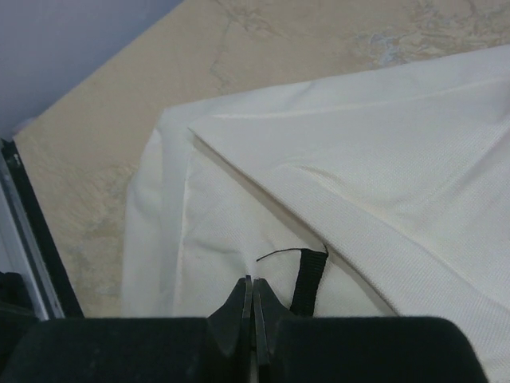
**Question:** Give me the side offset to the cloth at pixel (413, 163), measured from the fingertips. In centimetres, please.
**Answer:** Right: 10.2 cm.

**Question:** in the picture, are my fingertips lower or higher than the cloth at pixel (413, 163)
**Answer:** Lower.

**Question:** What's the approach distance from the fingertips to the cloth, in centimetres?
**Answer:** 9.1 cm.

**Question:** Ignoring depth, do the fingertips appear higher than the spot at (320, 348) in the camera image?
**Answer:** Yes.

